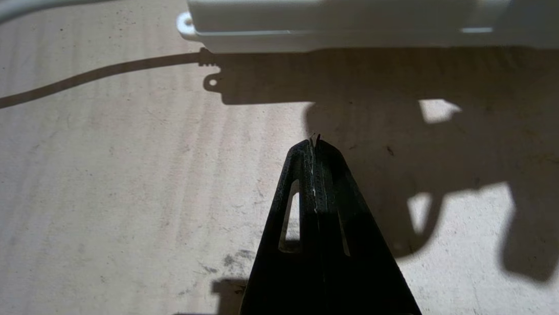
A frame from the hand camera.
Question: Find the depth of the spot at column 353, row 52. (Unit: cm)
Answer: 15.8 cm

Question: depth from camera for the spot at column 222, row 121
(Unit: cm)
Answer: 15.1 cm

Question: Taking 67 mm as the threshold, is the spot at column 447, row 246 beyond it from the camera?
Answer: yes

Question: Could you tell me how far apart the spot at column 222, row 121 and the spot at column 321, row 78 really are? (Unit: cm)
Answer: 5.0 cm

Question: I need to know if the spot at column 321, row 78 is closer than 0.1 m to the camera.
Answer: no

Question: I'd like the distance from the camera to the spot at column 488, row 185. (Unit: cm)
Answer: 13.0 cm

